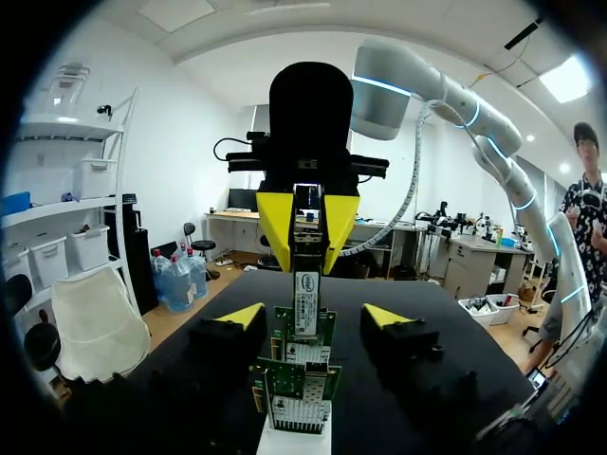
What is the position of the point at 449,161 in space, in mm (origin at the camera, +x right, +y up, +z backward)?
(2096, 1081, -2407)

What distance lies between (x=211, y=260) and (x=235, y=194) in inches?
44.89

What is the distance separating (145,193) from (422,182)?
142.08 inches

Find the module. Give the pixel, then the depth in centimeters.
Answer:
(305, 295), 9.3 centimeters

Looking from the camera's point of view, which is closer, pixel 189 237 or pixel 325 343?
pixel 325 343

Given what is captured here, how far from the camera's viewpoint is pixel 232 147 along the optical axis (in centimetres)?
295.5

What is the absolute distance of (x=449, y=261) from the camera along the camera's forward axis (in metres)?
1.742

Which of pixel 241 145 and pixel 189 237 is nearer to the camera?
pixel 189 237

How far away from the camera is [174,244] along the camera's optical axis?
199.3 cm

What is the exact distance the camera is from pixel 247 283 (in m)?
0.555

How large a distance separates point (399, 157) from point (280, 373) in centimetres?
315.6

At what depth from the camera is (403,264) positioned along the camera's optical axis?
8.647ft

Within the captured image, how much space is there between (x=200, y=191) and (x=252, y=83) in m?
1.660

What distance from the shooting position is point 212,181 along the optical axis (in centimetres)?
264.1

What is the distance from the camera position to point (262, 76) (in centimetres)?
190.7

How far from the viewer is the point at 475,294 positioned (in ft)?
4.705

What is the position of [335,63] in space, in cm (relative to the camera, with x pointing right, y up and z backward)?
(25.0, 186.3, -160.5)

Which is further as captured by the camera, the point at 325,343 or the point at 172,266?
the point at 172,266
